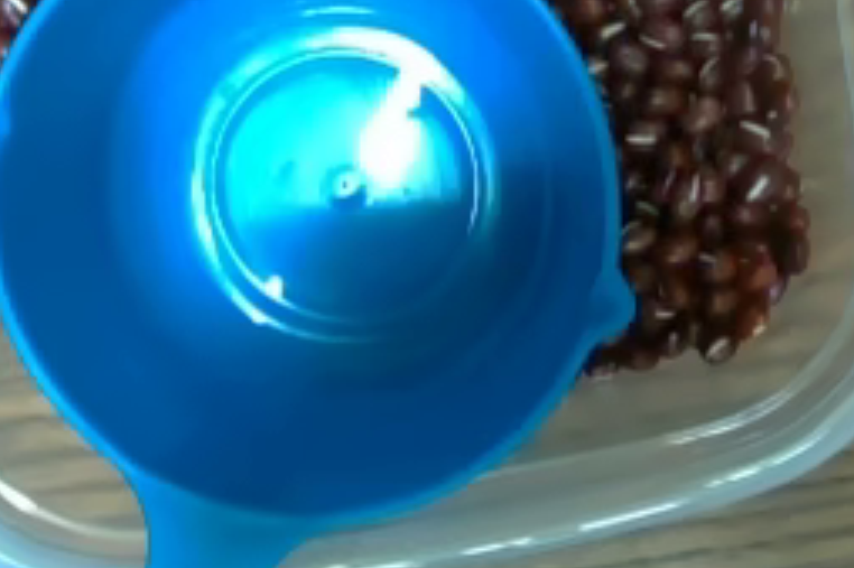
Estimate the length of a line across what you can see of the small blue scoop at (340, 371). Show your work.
Real span ~ 7.4 cm
Endpoints: (51, 400), (590, 347)
Apparent span = sqrt((590 - 51)**2 + (400 - 347)**2) = 542 px
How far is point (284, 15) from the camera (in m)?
0.17
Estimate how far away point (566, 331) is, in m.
0.15
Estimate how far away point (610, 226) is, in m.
0.15
